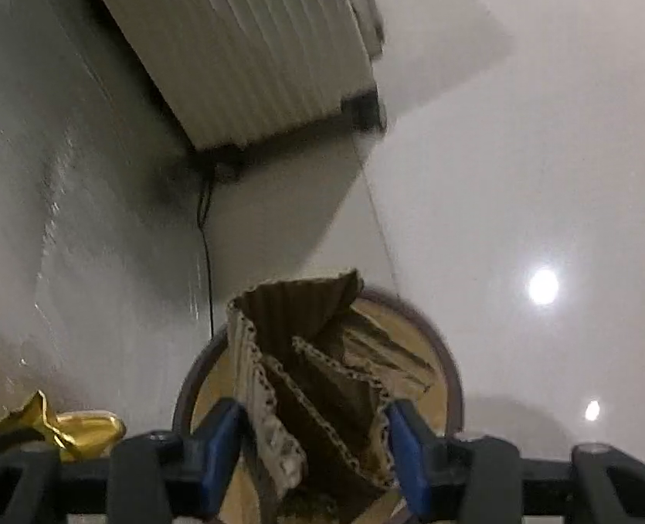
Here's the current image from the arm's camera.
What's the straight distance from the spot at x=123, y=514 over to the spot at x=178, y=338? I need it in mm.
673 millimeters.
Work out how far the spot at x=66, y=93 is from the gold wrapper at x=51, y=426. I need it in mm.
534 millimeters.
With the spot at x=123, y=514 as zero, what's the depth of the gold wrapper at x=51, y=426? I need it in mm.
134 millimeters.
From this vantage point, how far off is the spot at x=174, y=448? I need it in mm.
99 millimeters.
